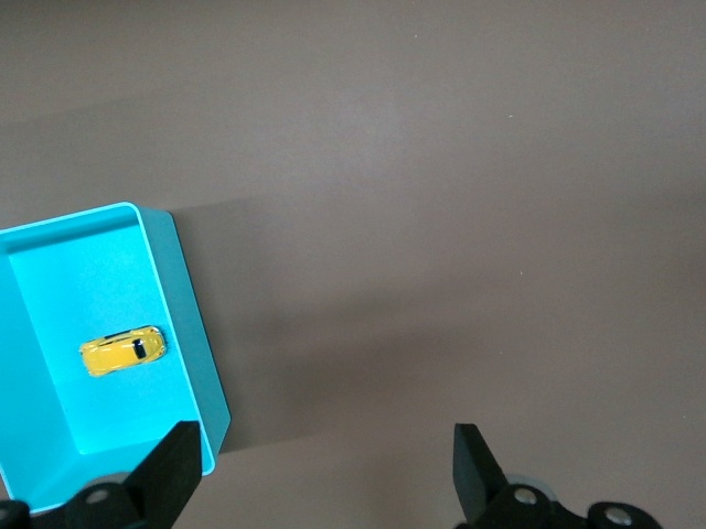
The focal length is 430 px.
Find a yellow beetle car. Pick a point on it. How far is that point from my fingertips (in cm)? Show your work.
Where the fingertips would meet: pixel (329, 430), depth ~ 16.4 cm
Yellow beetle car: pixel (124, 349), depth ~ 53.7 cm
Forward = object depth - fingertip depth = 53.7 - 16.4 = 37.3 cm
Right of the fingertips ~ -28.3 cm
Down from the fingertips ~ 4.0 cm
Total distance = sqrt(forward**2 + right**2 + down**2) = sqrt(37.3**2 + (-28.3)**2 + 4.0**2) = 47.0 cm
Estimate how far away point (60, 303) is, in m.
0.562
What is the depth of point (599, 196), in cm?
54.2
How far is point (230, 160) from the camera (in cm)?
53.2
